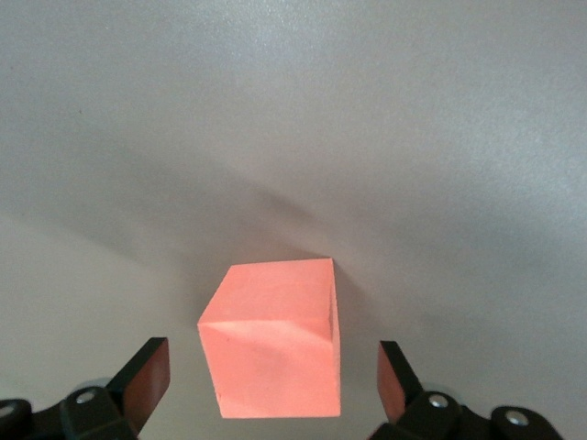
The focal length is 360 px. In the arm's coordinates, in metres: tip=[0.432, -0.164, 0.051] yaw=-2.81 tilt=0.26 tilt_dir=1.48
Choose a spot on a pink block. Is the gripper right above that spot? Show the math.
Pink block: at (268, 325)
Where the gripper would land: (274, 356)
Offset right in the image ≈ -0.003 m
Offset up in the image ≈ 0.016 m
Image right, in the arm's axes = (cos(yaw), sin(yaw)) = (cos(-2.81), sin(-2.81)) = (-0.946, -0.326)
Image up, in the arm's axes = (-sin(yaw), cos(yaw)) = (0.326, -0.946)
Move = offset right × image right + offset up × image up = -0.003 × (-0.946, -0.326) + 0.016 × (0.326, -0.946) = (0.008, -0.014) m
Goal = tip + move = (0.432, -0.164) + (0.008, -0.014) = (0.440, -0.178) m
Distance to move = √(0.008² + (-0.014)²) = 0.016 m
Lined up (within 0.02 m)? 0.016 < 0.02, so yes
